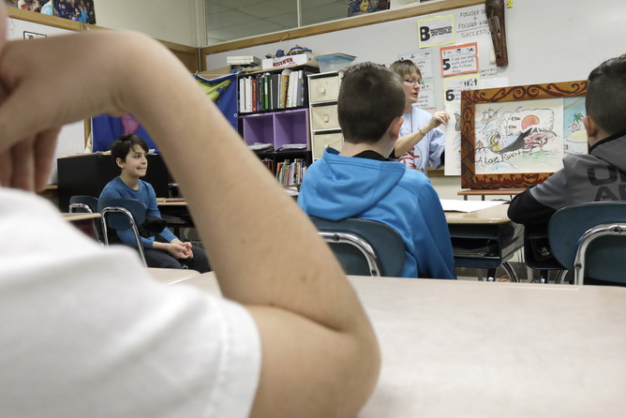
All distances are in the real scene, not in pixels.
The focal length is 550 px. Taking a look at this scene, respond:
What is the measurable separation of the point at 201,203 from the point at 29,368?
170 millimetres

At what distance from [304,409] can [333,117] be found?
554cm

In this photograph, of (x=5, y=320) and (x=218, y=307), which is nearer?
(x=5, y=320)

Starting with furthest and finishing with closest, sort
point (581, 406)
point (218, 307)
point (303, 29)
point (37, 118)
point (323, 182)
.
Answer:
point (303, 29) > point (323, 182) > point (37, 118) > point (581, 406) > point (218, 307)

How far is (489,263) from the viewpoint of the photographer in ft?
7.23

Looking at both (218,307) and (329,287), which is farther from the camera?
(329,287)

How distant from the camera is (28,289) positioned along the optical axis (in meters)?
0.22

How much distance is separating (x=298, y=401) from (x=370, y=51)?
5892mm

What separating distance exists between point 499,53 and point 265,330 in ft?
17.5

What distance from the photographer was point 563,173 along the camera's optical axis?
184cm

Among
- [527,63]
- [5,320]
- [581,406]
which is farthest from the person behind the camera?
[527,63]

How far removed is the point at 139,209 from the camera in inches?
131

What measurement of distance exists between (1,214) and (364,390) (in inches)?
9.3

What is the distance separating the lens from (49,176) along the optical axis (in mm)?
485

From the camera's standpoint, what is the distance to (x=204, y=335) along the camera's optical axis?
0.86 feet

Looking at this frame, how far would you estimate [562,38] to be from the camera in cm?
493

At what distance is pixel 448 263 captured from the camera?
1725 mm

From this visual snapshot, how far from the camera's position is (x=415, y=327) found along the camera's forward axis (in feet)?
1.79

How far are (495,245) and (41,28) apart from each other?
5.30 metres

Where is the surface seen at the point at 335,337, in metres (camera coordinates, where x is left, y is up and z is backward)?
(-0.01, -0.08, -0.35)

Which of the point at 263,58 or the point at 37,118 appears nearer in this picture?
the point at 37,118

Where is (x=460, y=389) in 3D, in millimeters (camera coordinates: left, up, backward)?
(-105, -128, -391)

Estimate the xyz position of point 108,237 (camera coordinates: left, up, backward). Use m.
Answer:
(1.36, -0.19, -3.67)
